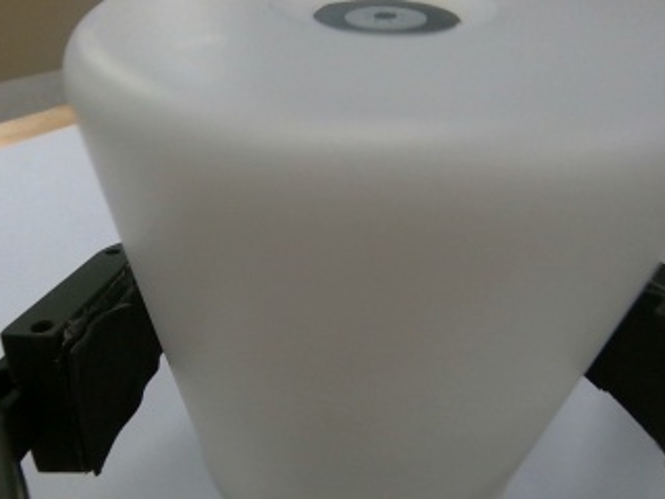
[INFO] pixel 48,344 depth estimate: 63 millimeters
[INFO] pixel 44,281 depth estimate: 219 millimeters
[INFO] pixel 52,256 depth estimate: 233 millimeters
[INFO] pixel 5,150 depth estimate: 317 millimeters
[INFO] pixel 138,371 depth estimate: 82 millimeters
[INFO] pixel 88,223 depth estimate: 257 millimeters
